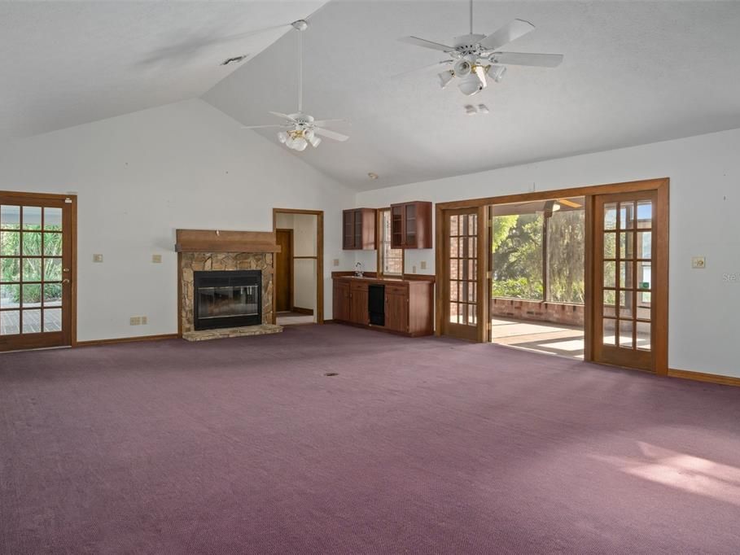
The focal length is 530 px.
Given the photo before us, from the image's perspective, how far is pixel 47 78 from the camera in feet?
14.8

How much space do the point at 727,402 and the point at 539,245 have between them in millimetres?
9026

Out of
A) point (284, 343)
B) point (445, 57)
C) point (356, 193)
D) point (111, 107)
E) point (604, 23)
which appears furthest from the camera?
point (356, 193)

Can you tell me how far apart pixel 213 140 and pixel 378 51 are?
404 centimetres

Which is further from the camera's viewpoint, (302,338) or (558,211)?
(558,211)

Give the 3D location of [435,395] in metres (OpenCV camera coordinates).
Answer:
(0.62, 1.13, 5.13)

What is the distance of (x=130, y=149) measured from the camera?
8.02 meters

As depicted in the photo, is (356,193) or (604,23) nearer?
(604,23)

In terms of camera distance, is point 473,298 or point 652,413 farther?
point 473,298

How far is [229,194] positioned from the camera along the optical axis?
9100 mm

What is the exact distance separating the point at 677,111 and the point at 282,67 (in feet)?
15.1

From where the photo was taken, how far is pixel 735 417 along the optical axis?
14.8 feet

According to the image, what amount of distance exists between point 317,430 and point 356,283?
597 centimetres

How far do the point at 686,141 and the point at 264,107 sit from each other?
568 cm

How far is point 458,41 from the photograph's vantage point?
12.4ft

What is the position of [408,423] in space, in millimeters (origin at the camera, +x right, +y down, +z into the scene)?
(304, 1172, 4263)

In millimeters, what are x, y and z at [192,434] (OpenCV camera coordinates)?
(-1342, 1184, 3959)

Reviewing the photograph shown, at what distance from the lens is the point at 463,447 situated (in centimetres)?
374

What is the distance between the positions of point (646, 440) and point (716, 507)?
1041 mm

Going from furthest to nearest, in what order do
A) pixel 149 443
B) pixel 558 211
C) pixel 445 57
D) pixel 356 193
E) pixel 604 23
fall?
pixel 558 211
pixel 356 193
pixel 445 57
pixel 604 23
pixel 149 443

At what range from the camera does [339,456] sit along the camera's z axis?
356 centimetres

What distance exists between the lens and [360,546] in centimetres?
244

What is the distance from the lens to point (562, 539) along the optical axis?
2.53 metres
